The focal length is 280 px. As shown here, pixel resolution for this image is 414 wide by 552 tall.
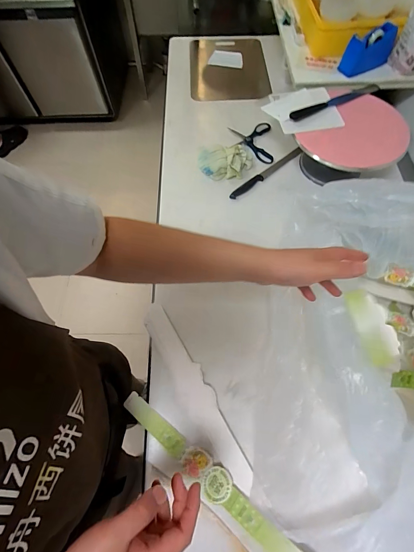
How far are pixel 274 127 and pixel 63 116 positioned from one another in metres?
1.782

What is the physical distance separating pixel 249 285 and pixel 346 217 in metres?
0.243

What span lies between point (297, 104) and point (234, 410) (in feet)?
2.509

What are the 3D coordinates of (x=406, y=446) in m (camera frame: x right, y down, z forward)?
(0.300, 0.254, 0.446)

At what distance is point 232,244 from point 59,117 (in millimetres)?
2242

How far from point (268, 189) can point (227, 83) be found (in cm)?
62.2

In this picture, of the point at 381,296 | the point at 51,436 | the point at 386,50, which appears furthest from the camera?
the point at 386,50

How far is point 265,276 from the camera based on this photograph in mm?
361

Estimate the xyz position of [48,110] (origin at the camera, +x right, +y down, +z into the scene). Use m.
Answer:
(-1.133, -1.185, 1.904)

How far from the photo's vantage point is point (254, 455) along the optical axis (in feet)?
1.750

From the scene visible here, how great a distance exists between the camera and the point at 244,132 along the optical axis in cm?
88.2

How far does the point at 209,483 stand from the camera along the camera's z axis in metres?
0.522

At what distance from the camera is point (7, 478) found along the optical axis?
0.862ft

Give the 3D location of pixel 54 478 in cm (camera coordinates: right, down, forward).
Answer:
(-16.6, 21.7, 31.1)

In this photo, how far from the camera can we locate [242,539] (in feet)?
1.664

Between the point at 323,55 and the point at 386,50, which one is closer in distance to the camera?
the point at 386,50

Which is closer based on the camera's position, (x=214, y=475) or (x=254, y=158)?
(x=214, y=475)

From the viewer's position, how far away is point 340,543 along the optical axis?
18.44 inches

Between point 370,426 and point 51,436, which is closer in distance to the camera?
point 51,436

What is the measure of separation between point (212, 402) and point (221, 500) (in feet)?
0.501

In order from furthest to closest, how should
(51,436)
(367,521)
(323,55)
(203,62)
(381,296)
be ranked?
(203,62)
(323,55)
(381,296)
(367,521)
(51,436)

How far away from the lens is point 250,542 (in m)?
0.500

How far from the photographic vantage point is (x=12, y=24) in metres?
1.451
